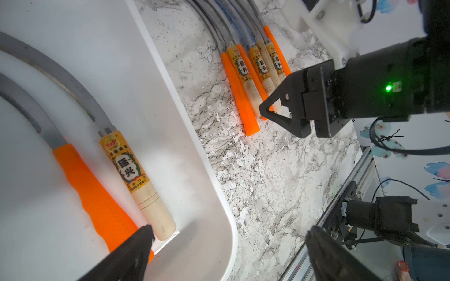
<question>Judged from the camera's view, is the sentence 'the orange-handled sickle at (x=97, y=194) is not on the gripper's right' true or false?</question>
<answer>True.</answer>
<question>Is the orange-handled sickle at (x=97, y=194) lost if only the left half of the frame is kept?</question>
<answer>No.</answer>
